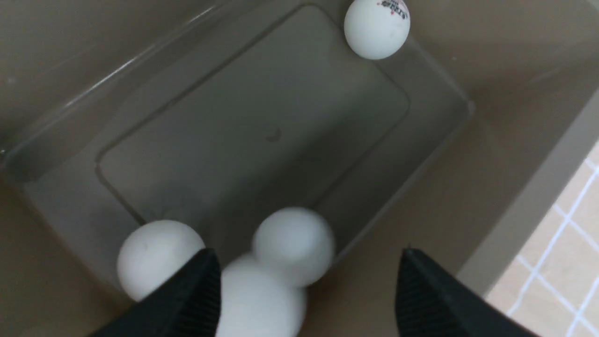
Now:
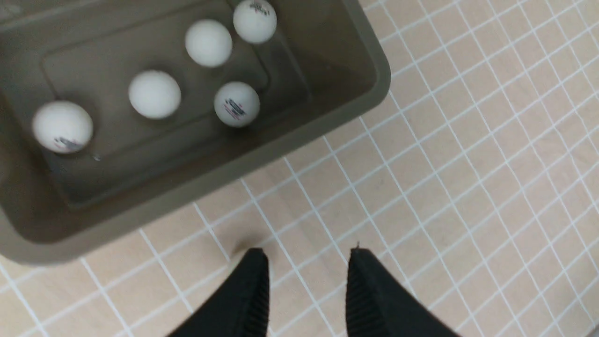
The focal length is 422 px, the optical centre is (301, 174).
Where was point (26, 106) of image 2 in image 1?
[98, 245]
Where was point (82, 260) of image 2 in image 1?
out of view
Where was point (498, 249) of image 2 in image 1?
out of view
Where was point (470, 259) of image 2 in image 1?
out of view
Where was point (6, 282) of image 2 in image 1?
out of view
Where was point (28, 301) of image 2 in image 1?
out of view
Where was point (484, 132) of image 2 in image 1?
out of view
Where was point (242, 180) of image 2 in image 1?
hidden
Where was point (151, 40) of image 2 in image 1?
[241, 94]
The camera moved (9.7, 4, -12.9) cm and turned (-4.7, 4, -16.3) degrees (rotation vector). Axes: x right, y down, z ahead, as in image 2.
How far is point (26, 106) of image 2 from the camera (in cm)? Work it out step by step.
Same point in image 1: (98, 245)
Lens distortion: small
Corrected for the turn = (98, 245) rotated by (4.7, -4, 16.3) degrees = (54, 146)
Parallax in y = 146 - 106 = 40 px
Pixels from centre = 146 - 174 = -28 px
Depth = (focal length × move down - pixels from centre × move ahead) / parallax = (422 × 4 - (-28) × (-12.9)) / 40 = (1688 - 361.2) / 40 = 1326.8 / 40 = 33.2 cm
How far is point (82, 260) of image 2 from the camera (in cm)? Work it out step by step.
Same point in image 1: out of view, so can't triangulate
Depth ≈ 33.4 cm
